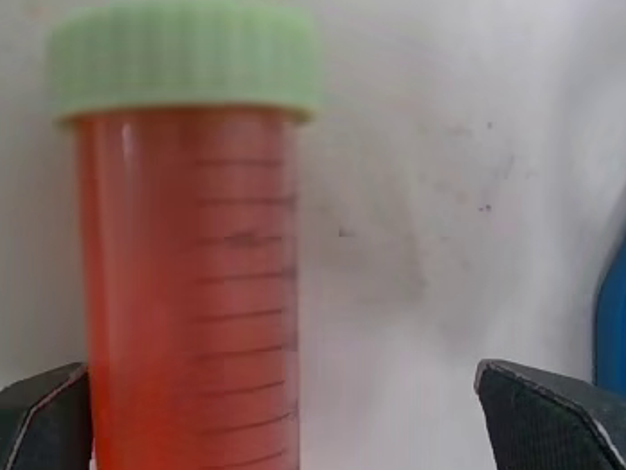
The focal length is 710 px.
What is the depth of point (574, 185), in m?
0.12
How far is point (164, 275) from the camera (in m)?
0.08
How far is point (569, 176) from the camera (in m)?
0.12
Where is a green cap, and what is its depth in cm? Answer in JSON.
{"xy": [165, 49], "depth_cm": 7.8}
